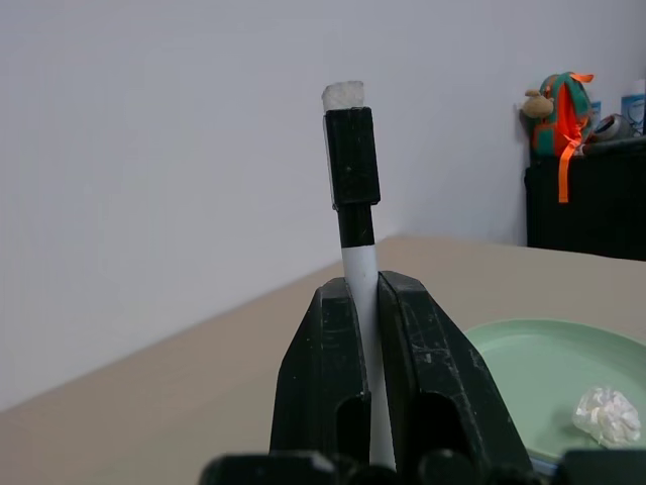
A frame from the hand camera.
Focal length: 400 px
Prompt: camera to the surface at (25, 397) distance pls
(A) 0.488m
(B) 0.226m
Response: A

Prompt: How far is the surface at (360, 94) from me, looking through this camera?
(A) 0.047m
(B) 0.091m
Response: B

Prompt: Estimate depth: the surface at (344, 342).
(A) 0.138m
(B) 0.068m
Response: B

